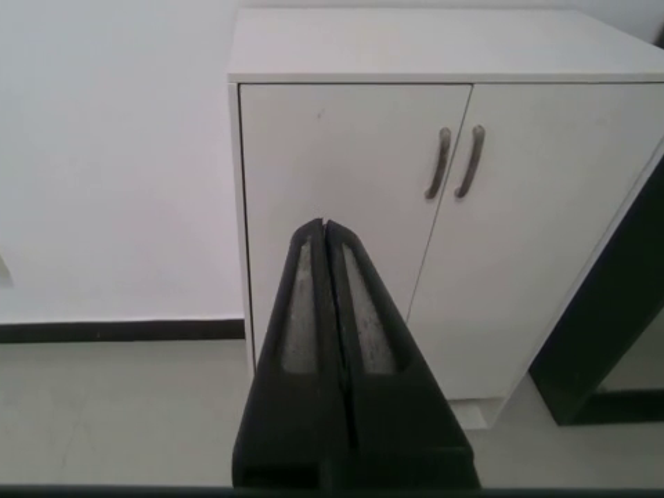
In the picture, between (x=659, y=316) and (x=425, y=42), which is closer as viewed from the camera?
(x=425, y=42)

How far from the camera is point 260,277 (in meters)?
0.550

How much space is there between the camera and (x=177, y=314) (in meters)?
0.932

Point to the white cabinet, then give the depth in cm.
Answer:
(428, 56), 45.4 cm

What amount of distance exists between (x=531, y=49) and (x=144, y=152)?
1.778 feet

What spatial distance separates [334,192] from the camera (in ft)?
1.600

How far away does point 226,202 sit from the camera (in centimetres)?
76.5

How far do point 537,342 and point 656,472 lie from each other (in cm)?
44.0

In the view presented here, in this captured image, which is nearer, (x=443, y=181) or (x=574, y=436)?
(x=443, y=181)

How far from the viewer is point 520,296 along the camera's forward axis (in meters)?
0.642

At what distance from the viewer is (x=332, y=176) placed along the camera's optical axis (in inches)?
18.68

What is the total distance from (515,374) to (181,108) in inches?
26.46

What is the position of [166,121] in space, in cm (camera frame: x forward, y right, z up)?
(66.1, -25.0, 19.3)

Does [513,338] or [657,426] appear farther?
[657,426]

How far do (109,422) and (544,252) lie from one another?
800mm

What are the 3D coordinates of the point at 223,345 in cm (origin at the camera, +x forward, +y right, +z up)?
(97.8, -24.2, -21.3)

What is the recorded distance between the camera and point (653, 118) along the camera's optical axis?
19.10 inches

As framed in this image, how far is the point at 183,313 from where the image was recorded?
36.67 inches
